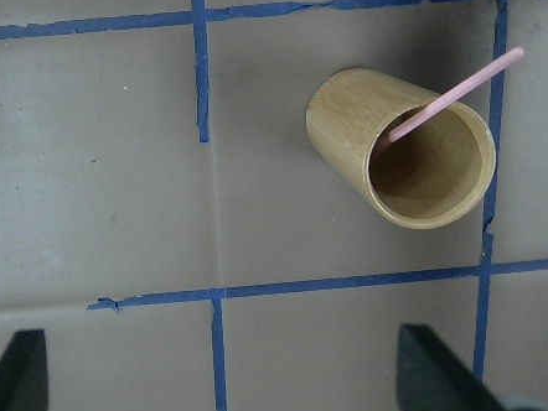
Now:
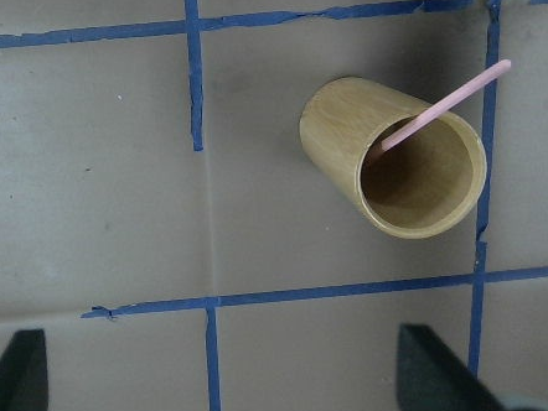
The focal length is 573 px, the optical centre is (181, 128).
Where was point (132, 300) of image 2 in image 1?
[138, 291]
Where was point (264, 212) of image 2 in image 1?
[270, 203]
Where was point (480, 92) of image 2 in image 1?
[488, 82]
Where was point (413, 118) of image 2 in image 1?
[422, 108]
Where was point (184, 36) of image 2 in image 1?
[190, 27]
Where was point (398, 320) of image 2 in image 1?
[403, 313]
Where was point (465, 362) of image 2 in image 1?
[469, 358]
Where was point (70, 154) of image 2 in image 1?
[76, 145]
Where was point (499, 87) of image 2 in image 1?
[506, 77]
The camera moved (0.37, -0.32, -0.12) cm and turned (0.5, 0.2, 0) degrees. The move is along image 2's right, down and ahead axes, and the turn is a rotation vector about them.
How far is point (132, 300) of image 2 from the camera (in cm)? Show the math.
Match in image 1: (138, 291)
Lens distortion: small
Corrected for the turn = (138, 291) rotated by (-0.5, -0.2, 0) degrees = (136, 296)
Shift in x = 136 - 132 = 4 px, too small to triangulate
Depth by eye ~ 49.7 cm
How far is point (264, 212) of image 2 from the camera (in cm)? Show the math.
Match in image 1: (270, 203)
Lens distortion: small
Corrected for the turn = (270, 203) rotated by (-0.5, -0.2, 0) degrees = (268, 208)
Shift in x = 268 - 264 = 4 px, too small to triangulate
Depth by eye ~ 48.1 cm
